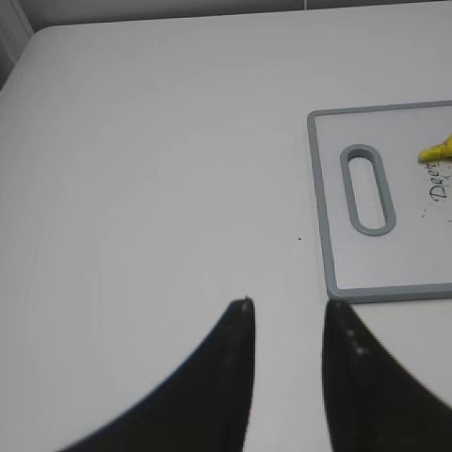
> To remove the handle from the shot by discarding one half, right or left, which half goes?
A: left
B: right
B
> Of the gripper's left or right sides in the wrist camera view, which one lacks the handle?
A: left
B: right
A
